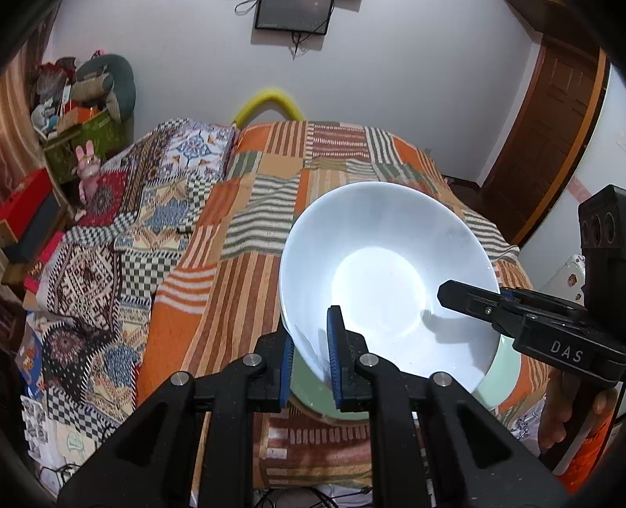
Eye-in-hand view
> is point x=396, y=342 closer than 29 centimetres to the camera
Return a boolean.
True
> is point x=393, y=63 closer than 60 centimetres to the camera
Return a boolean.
False
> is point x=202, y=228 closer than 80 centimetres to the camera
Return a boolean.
True
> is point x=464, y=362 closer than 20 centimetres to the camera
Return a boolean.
True
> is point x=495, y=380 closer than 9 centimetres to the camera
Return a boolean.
False
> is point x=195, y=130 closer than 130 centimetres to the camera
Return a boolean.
True
